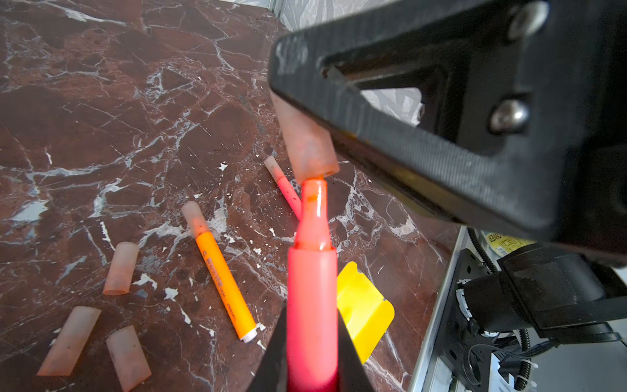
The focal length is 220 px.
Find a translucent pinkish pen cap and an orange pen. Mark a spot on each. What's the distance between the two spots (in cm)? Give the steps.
Translucent pinkish pen cap: at (127, 249), depth ≈ 18.1 cm
Orange pen: at (240, 316), depth ≈ 18.8 cm
Gap in the image plane ≈ 10.6 cm
Depth gap = 18.8 − 18.1 = 0.7 cm
Distance = √(gap in the image plane² + depth gap²) = √(10.6² + 0.7²) = 10.6 cm
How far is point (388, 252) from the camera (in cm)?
31.7
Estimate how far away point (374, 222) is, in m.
0.34
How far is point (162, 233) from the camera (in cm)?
20.7
